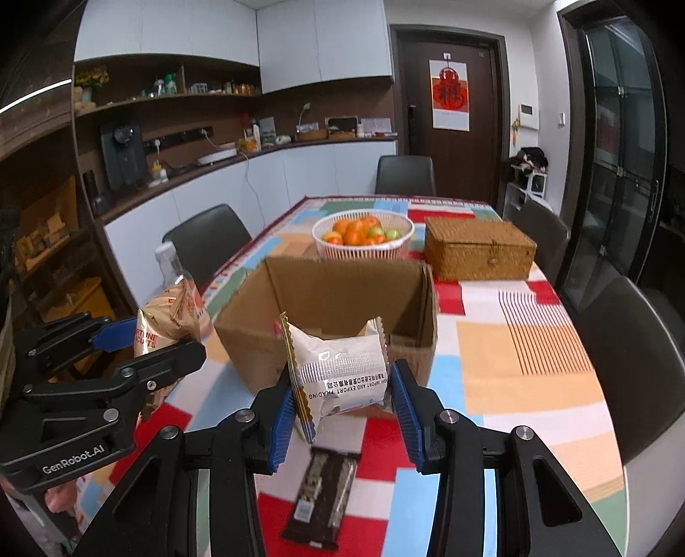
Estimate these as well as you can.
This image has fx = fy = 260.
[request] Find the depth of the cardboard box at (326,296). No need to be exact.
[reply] 0.39 m
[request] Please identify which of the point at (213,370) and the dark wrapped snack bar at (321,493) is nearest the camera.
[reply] the dark wrapped snack bar at (321,493)
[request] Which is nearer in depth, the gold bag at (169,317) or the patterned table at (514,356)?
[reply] the gold bag
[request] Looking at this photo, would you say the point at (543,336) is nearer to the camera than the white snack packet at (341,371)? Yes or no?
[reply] no
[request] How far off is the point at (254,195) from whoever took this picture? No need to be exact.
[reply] 1.57 m
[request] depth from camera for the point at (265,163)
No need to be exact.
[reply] 1.64 m
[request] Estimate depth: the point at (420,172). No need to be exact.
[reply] 1.53 m
